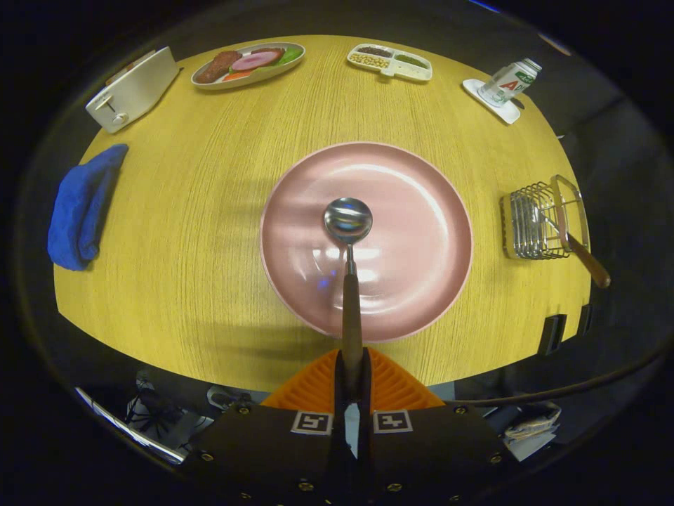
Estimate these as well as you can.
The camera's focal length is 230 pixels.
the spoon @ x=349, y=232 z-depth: 198 millimeters
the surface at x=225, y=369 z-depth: 186 millimeters
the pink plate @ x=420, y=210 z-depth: 223 millimeters
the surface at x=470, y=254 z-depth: 201 millimeters
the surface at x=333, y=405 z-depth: 76 millimeters
